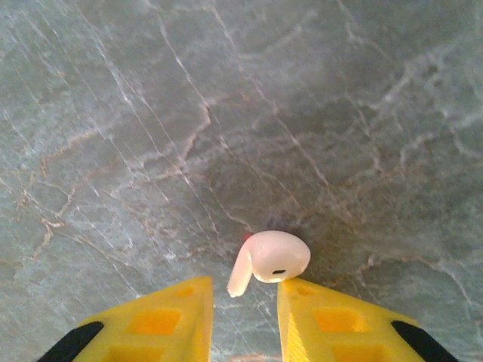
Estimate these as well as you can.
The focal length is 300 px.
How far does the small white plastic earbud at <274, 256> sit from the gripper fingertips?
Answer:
about 1.9 cm
